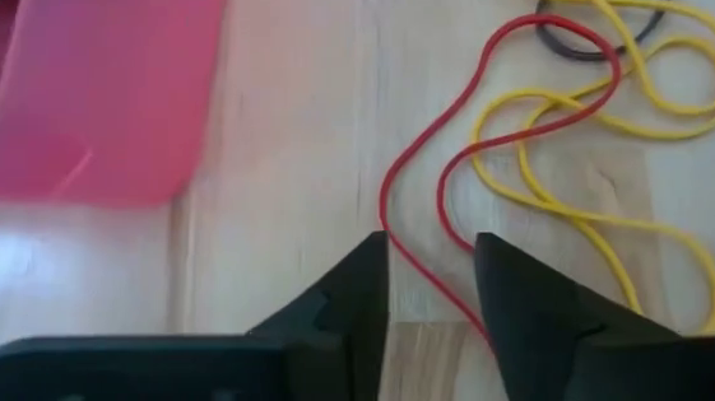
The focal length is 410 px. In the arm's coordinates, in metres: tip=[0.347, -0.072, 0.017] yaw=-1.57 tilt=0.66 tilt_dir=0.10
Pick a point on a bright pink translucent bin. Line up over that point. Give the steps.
Bright pink translucent bin: at (102, 64)
Going straight down, the gripper lands at: (434, 254)
Gap right in the image ≈ -0.070 m
Gap up in the image ≈ 0.034 m
Image right, in the arm's axes = (cos(yaw), sin(yaw)) = (cos(-1.57), sin(-1.57)) = (0.001, -1.000)
Image up, in the arm's axes = (-sin(yaw), cos(yaw)) = (1.000, 0.001)
Move = gap right × image right + gap up × image up = -0.070 × (0.001, -1.000) + 0.034 × (1.000, 0.001) = (0.034, 0.070) m
Goal = tip + move = (0.347, -0.072) + (0.034, 0.070) = (0.381, -0.002) m
Distance to move = √(0.034² + 0.070²) = 0.078 m
Lined up already (within 0.02 m)? 0.078 ≥ 0.02, so no
